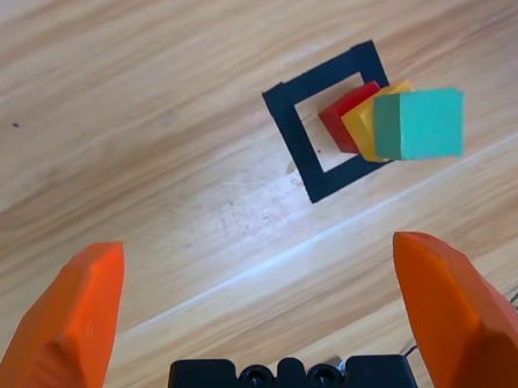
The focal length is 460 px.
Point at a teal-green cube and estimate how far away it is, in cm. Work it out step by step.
Pixel: (416, 123)
Opposite edges: (374, 123), (462, 123)
Size in the image = 462 - 374 = 88 px
Real size ≈ 5.3 cm
Distance from the camera = focal length × real size / size in the image = 460 × 5.3 / 88 = 27.7 cm
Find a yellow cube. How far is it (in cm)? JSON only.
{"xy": [360, 119], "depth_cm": 30.9}
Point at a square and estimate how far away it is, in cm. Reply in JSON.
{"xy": [360, 59], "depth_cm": 37.9}
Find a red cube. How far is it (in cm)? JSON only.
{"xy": [332, 115], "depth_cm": 35.4}
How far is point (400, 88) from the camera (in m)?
0.306
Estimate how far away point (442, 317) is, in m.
0.112
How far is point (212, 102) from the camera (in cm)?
37.4
